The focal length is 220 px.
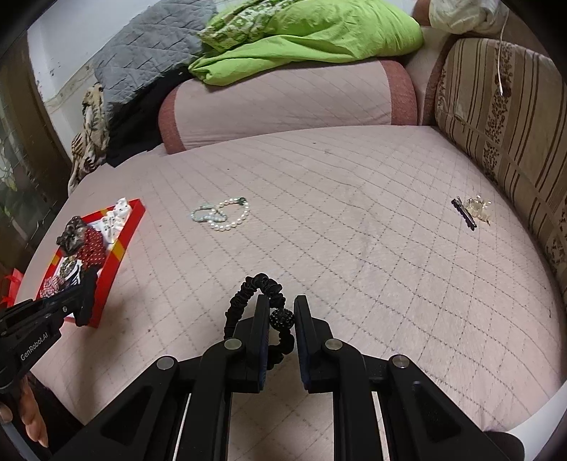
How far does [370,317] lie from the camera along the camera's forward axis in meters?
0.193

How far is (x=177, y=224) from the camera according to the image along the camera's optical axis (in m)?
0.342

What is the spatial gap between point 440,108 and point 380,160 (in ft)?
1.091

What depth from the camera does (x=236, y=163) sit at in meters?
0.445

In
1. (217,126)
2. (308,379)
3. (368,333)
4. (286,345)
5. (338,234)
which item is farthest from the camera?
(217,126)

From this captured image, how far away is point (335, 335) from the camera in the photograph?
0.617 feet

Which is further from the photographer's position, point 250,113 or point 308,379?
point 250,113

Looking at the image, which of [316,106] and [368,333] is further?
[316,106]

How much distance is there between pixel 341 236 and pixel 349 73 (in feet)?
1.617

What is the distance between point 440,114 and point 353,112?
0.858 feet

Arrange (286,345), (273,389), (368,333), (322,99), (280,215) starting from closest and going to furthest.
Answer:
(286,345) < (273,389) < (368,333) < (280,215) < (322,99)

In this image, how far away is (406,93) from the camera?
0.471m

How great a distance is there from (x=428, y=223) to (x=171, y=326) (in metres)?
0.358

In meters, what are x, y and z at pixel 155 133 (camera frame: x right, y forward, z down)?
(-0.454, 0.639, -0.354)

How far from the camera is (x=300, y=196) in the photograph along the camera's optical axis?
13.46 inches

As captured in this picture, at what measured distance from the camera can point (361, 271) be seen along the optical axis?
9.17 inches

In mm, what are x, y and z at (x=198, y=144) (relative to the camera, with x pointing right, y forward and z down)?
(-259, 602, -268)

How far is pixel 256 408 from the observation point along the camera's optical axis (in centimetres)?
14.7

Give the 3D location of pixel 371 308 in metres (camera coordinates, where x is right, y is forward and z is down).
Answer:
(0.089, 0.199, 0.078)

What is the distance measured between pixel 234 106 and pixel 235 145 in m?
0.136

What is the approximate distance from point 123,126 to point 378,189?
86.2 cm

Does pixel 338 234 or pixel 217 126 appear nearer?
pixel 338 234

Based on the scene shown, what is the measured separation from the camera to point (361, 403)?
4.5 cm
